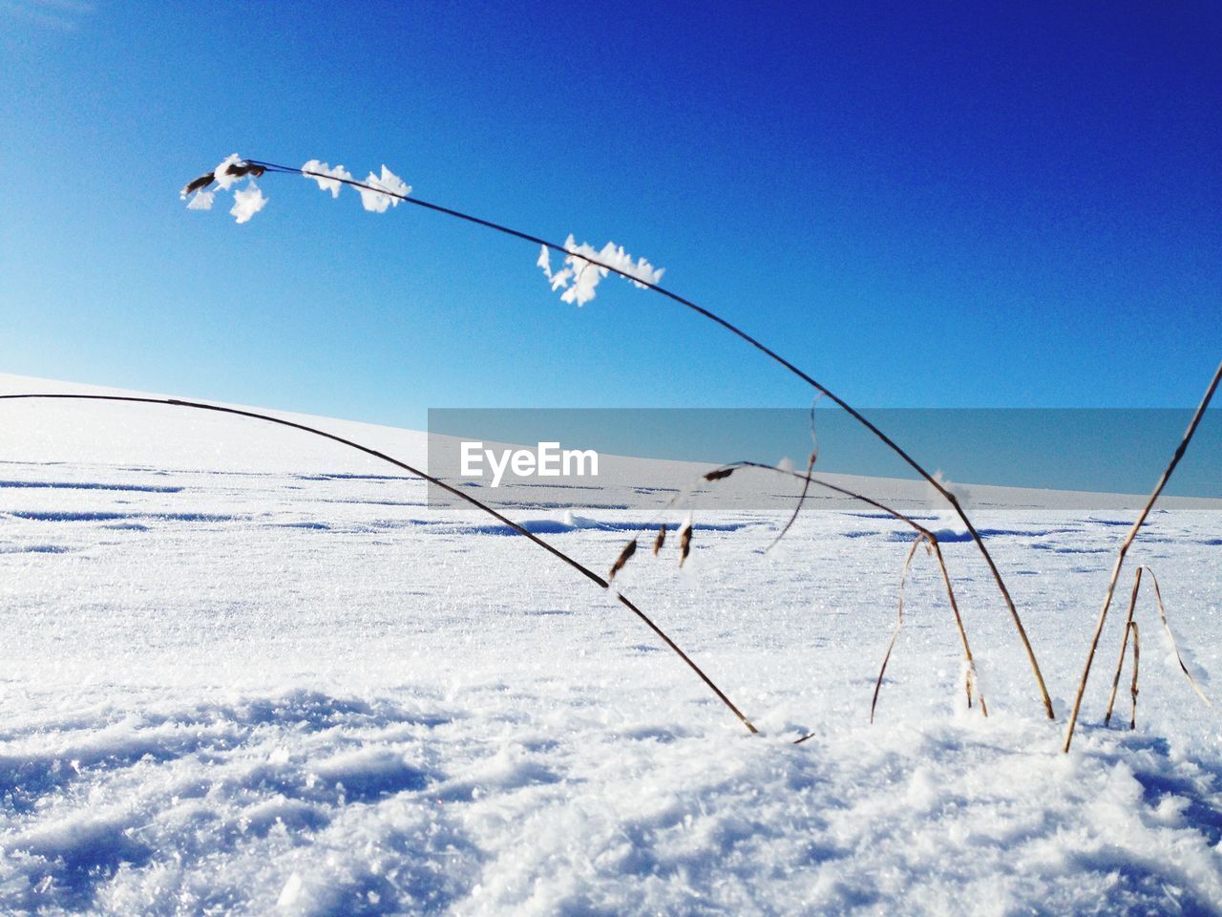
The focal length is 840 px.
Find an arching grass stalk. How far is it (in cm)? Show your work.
Pixel: (732, 330)
Opposite edges: (249, 159), (1050, 703)
Span in the image = √((1050 - 249)² + (703 - 159)²) = 968 px
Real span ≈ 42.0 cm
Depth = focal length · real span / span in the image = 840 · 42.0 / 968 = 36.4 cm
